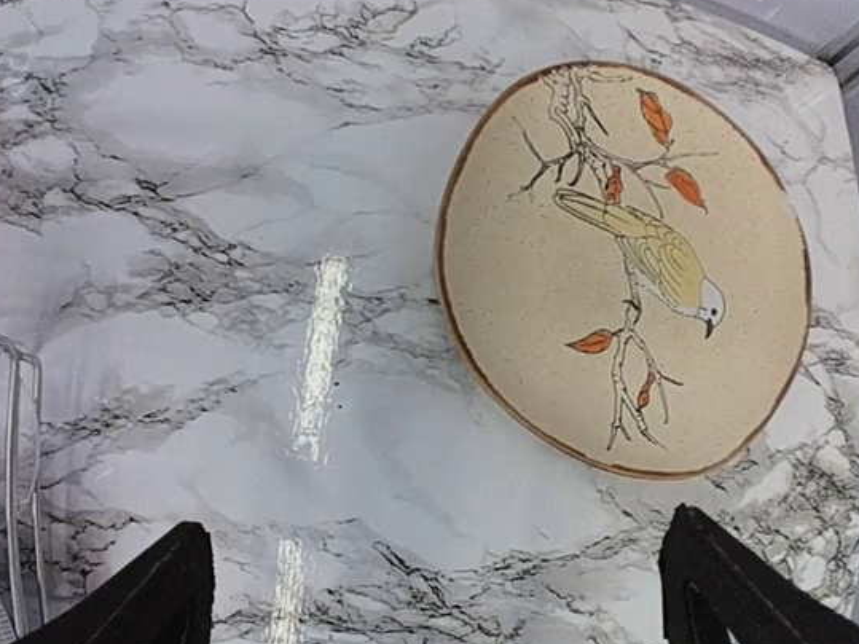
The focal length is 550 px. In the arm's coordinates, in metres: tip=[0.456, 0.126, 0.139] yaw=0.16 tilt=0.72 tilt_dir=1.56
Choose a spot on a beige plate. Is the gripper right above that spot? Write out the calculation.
Beige plate: at (623, 270)
Spot straight below the gripper: (385, 481)
Gap right in the image ~ 0.109 m
Gap up in the image ~ 0.092 m
Image right, in the arm's axes = (cos(yaw), sin(yaw)) = (cos(0.16), sin(0.16)) = (0.987, 0.159)
Image up, in the arm's axes = (-sin(yaw), cos(yaw)) = (-0.159, 0.987)
Move = gap right * image right + gap up * image up = 0.109 * (0.987, 0.159) + 0.092 * (-0.159, 0.987) = (0.093, 0.108) m
Goal = tip + move = (0.456, 0.126) + (0.093, 0.108) = (0.549, 0.234) m
Length of the move = sqrt(0.093**2 + 0.108**2) = 0.143 m
Lined up (within 0.02 m)? 0.143 >= 0.02, so no
